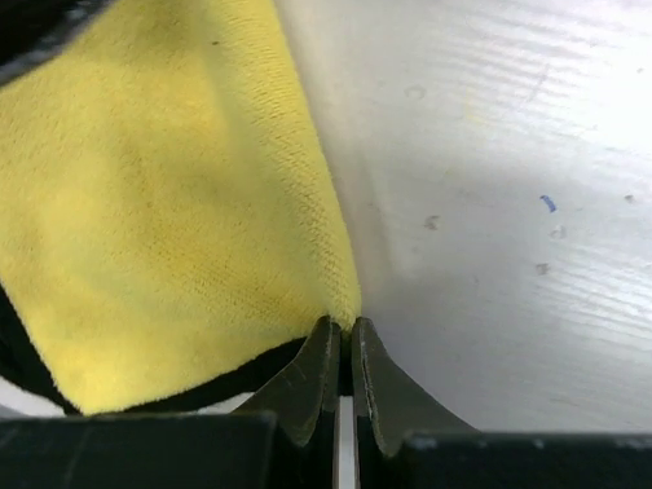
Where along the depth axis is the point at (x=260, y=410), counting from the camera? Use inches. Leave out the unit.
3.1

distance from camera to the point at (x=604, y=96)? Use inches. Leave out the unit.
4.9

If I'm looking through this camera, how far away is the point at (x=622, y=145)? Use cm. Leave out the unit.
12.5

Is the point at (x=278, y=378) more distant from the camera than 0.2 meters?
no

